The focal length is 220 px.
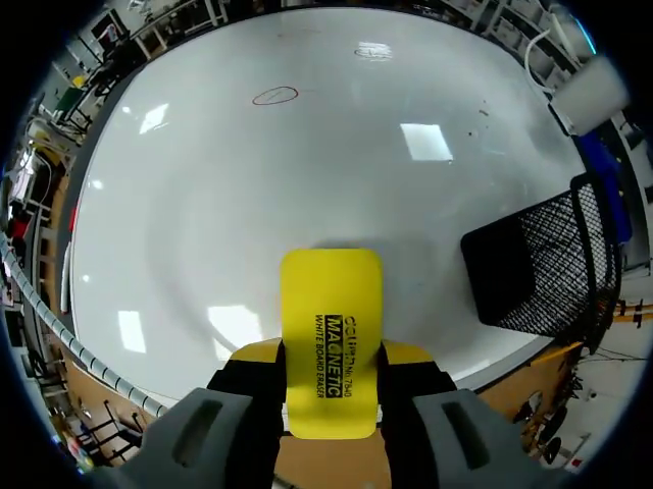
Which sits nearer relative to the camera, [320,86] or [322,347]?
[322,347]

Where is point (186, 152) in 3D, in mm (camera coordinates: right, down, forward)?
(-131, -87, 146)

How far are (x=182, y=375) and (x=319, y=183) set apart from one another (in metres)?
0.182

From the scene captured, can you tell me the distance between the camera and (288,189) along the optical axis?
5.46 inches

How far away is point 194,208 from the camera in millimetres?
137

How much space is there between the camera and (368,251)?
0.351ft

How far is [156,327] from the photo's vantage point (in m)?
0.122

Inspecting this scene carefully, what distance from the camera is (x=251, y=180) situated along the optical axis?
0.140m

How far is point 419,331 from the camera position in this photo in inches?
4.92

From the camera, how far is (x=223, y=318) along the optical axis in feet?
0.411

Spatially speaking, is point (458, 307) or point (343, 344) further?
point (458, 307)

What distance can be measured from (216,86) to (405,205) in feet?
0.772

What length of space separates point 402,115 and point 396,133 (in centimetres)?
2.5

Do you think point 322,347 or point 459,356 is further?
point 459,356

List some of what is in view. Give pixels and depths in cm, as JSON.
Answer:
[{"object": "eraser", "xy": [331, 336], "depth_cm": 9.8}]

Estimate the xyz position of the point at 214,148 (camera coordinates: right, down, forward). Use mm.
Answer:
(-98, -84, 146)

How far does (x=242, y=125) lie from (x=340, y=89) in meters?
0.093

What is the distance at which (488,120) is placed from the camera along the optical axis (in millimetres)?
155
